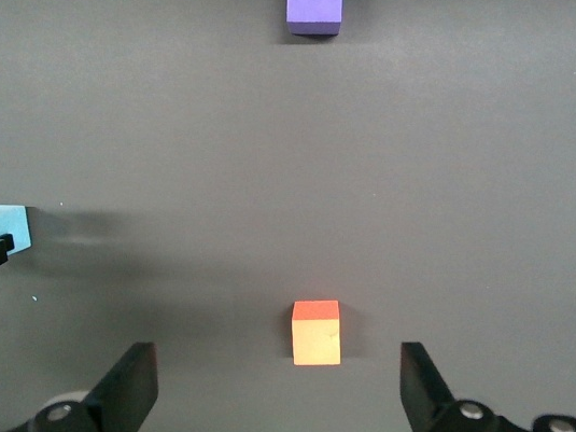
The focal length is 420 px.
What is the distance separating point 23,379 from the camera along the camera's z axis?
0.639 m

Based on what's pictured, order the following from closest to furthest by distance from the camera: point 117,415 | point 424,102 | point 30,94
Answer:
1. point 117,415
2. point 424,102
3. point 30,94

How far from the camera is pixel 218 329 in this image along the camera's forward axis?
23.58 inches

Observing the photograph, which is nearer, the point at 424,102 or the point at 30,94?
the point at 424,102

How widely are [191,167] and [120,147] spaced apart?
0.326ft

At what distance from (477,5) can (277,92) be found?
264 millimetres

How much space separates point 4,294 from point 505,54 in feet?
2.487

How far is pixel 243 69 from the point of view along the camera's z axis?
0.527 m

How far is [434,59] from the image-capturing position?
1.662ft

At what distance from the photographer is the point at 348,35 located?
1.670 ft

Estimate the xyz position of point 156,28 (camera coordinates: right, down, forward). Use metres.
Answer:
(-0.166, -0.237, 0.525)

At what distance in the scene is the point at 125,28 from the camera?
52.8 cm

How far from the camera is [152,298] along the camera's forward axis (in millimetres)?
598

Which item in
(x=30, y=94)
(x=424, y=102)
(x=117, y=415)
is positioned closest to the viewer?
(x=117, y=415)

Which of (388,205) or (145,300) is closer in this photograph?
(388,205)

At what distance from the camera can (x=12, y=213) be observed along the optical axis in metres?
0.559

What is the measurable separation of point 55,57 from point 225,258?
0.343m

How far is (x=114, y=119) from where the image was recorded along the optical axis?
1.810 ft

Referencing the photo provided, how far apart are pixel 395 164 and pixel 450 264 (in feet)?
0.510

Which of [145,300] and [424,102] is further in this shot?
[145,300]

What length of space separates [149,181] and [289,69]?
23.8 centimetres

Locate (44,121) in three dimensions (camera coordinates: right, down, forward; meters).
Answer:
(-0.326, -0.127, 0.559)

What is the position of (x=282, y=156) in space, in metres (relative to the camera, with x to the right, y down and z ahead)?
(-0.007, -0.077, 0.544)
